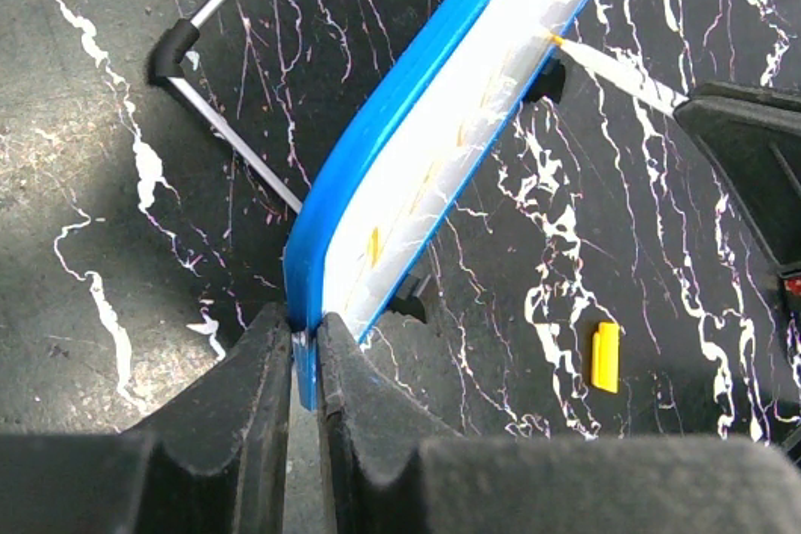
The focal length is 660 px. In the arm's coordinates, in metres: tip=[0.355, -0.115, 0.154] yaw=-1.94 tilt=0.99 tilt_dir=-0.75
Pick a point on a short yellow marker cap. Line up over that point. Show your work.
Short yellow marker cap: at (605, 341)
Where the gripper would land: (144, 288)
Error right in the picture ≈ 0.278 m
Error up in the picture ≈ -0.039 m
Picture right, in the arm's axes = (cos(yaw), sin(yaw)) = (cos(-1.94), sin(-1.94)) = (-0.361, -0.933)
Picture up, in the arm's axes = (-sin(yaw), cos(yaw)) = (0.933, -0.361)
Move = error right · picture right + error up · picture up = 0.278 · (-0.361, -0.933) + (-0.039) · (0.933, -0.361) = (-0.137, -0.245) m
Target = tip + move = (0.355, -0.115) + (-0.137, -0.245) = (0.218, -0.360) m
Distance to move = √((-0.137)² + (-0.245)²) = 0.281 m
Lined up already (within 0.02 m)? 0.281 ≥ 0.02, so no
